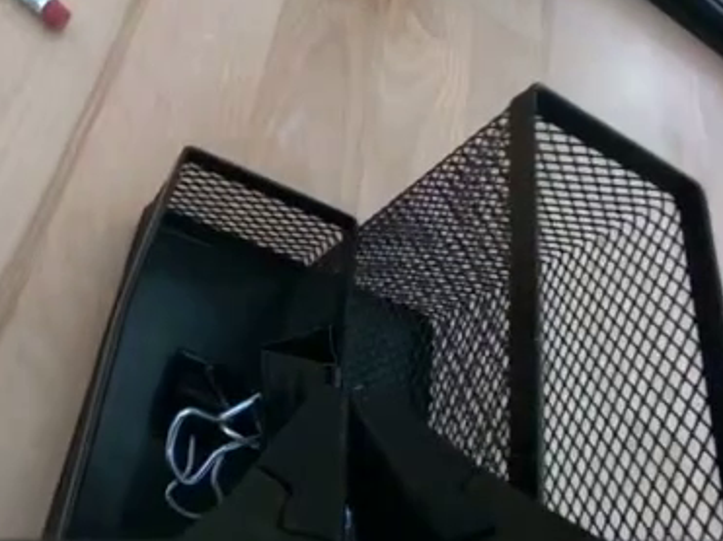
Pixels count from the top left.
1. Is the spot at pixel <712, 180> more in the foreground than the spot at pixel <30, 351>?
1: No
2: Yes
1: No
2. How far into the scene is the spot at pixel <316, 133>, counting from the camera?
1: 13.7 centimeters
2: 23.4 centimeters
2: 23.4 centimeters
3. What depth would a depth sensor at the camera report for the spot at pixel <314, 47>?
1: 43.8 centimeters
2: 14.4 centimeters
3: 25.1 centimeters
3: 25.1 centimeters
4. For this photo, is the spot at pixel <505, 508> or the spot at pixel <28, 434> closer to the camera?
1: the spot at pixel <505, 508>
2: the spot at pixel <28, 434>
1: the spot at pixel <505, 508>
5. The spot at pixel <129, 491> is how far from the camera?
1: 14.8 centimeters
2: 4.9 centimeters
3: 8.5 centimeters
1: 14.8 centimeters
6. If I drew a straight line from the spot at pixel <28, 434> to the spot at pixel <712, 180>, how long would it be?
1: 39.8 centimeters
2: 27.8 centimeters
1: 39.8 centimeters
